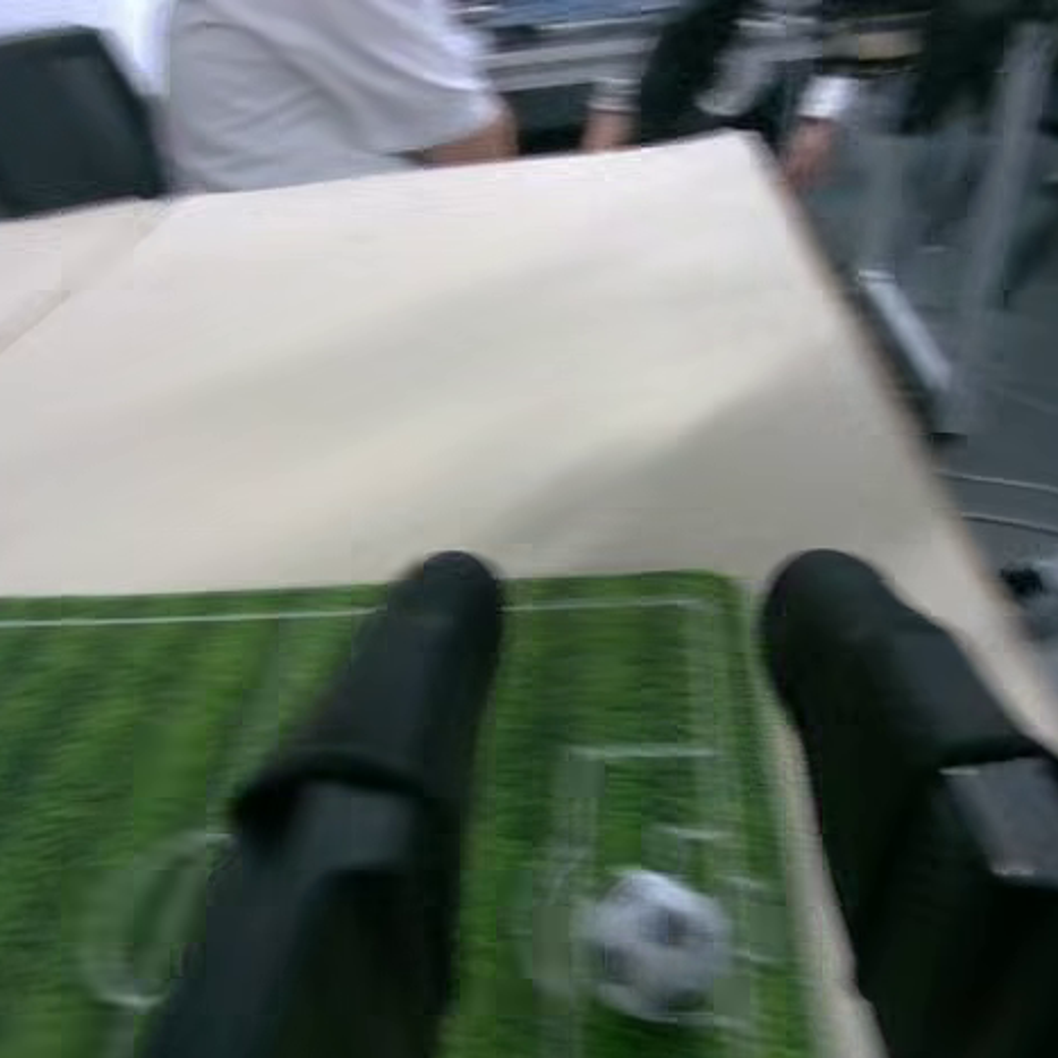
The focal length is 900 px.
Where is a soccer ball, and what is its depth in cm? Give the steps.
Location: (655, 939)
Edges: (586, 918), (719, 975)
Apparent span = sqrt((719 - 586)^2 + (975 - 918)^2) = 145 px
Physical span: about 2.5 cm
Distance from the camera = focal length * physical span / apparent span = 900 * 2.5 / 145 = 15.5 cm
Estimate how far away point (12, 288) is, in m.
0.553
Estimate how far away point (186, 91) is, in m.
0.917
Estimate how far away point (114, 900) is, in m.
0.174
